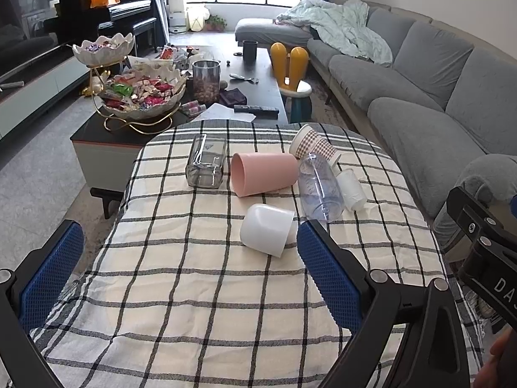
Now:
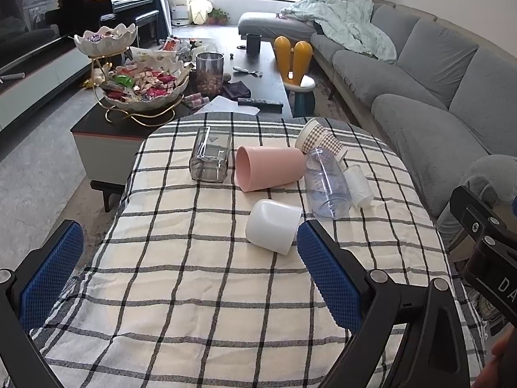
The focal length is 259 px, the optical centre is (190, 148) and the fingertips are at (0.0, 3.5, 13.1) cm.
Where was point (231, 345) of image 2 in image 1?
[227, 344]
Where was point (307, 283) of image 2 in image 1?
[301, 285]
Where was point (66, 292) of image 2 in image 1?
[68, 295]
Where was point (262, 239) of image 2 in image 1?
[256, 242]
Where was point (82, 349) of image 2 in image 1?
[84, 349]
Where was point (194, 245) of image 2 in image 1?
[191, 248]
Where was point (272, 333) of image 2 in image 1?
[267, 333]
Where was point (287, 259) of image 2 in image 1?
[281, 261]
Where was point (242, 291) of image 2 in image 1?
[237, 292]
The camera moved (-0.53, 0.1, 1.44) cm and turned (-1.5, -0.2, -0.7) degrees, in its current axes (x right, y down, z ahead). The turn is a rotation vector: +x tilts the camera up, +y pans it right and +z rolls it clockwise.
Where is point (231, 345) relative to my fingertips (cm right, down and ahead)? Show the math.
Match in image 1: (227, 344)
Lens distortion: noticeable, but triangulation still works here
Without the rotation = (227, 344) rotated by (1.5, 0.2, 0.7) degrees = (225, 334)
Disparity in y = 334 − 345 = -11 px
Pixels from centre = 334 − 148 = 186 px
Depth = (focal length × move down − pixels from centre × move ahead) ÷ disparity = (259 × 0.1 − 186 × 1.44) ÷ (-11) = (25.9 − 267.84) ÷ (-11) = -241.94 ÷ (-11) = 22.0 cm
Right of the camera ≈ 4.4 cm
Down from the camera ≈ 21.4 cm
From the fingertips = (right, down, depth) − fingertips = (4.4, 21.4, 22.0) − (0.0, 3.5, 13.1) = (4.4, 17.9, 8.9) cm
Between the fingers? no
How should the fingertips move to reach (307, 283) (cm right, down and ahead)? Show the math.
Match in image 1: (301, 285)
Lens distortion: too large to triangulate
Depth by eye ≈ 28.0 cm
Right of the camera ≈ 15.3 cm
Down from the camera ≈ 17.6 cm
From the fingertips = (right, down, depth) − fingertips = (15.3, 17.6, 28.0) − (0.0, 3.5, 13.1) = (15.3, 14.1, 14.9) cm
Between the fingers? no
